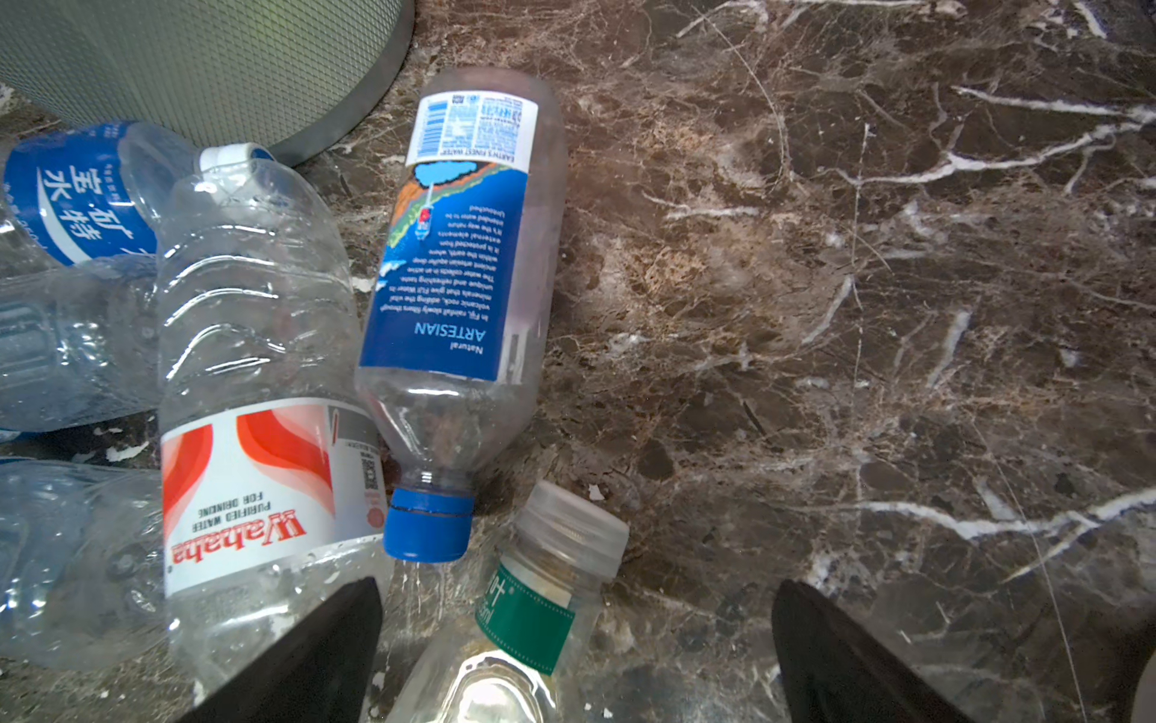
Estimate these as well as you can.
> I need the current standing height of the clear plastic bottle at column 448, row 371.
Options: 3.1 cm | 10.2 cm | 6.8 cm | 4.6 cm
6.8 cm
